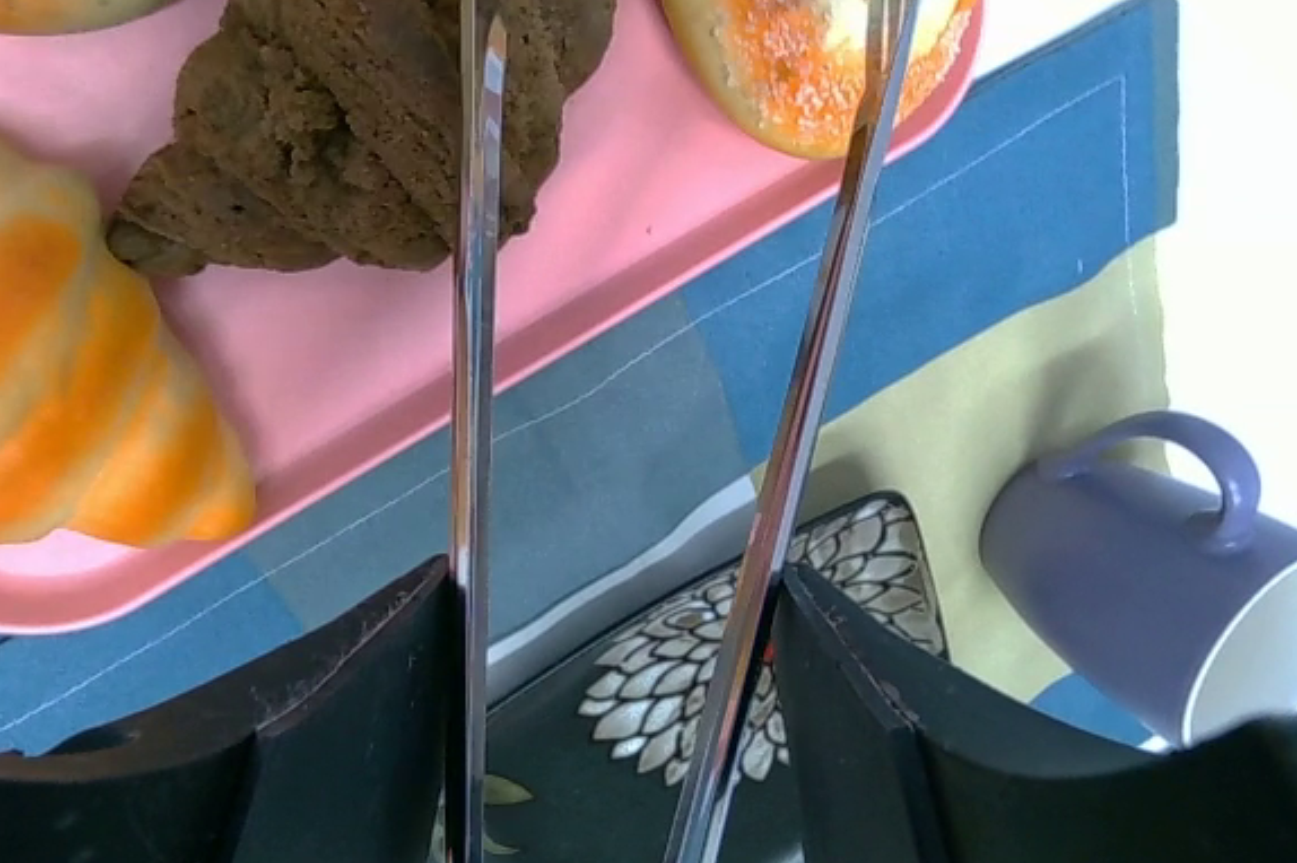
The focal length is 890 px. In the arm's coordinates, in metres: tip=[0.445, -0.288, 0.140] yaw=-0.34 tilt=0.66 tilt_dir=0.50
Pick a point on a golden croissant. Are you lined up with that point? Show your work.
Golden croissant: pixel (55, 391)
Where the gripper would land if it went straight down: (463, 406)
Gap right in the picture: about -0.082 m
Gap up in the picture: about 0.026 m
Picture right, in the arm's axes = (cos(yaw), sin(yaw)) = (cos(-0.34), sin(-0.34)) = (0.943, -0.333)
Picture up, in the arm's axes = (-sin(yaw), cos(yaw)) = (0.333, 0.943)
Move = gap right * picture right + gap up * picture up = -0.082 * (0.943, -0.333) + 0.026 * (0.333, 0.943) = (-0.069, 0.052) m
Goal = tip + move = (0.445, -0.288) + (-0.069, 0.052) = (0.376, -0.236) m
Length of the move = sqrt((-0.069)^2 + 0.052^2) = 0.086 m
Lined up (within 0.02 m)? 0.086 >= 0.02, so no
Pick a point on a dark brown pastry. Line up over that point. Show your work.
Dark brown pastry: pixel (371, 75)
Where the gripper would land if it went straight down: (463, 406)
Gap right in the picture: about -0.020 m
Gap up in the picture: about 0.078 m
Picture right, in the arm's axes = (cos(yaw), sin(yaw)) = (cos(-0.34), sin(-0.34)) = (0.943, -0.333)
Picture up, in the arm's axes = (-sin(yaw), cos(yaw)) = (0.333, 0.943)
Move = gap right * picture right + gap up * picture up = -0.020 * (0.943, -0.333) + 0.078 * (0.333, 0.943) = (0.007, 0.080) m
Goal = tip + move = (0.445, -0.288) + (0.007, 0.080) = (0.452, -0.208) m
Length of the move = sqrt(0.007^2 + 0.080^2) = 0.080 m
Lined up to begin with (within 0.02 m)? 0.080 >= 0.02, so no
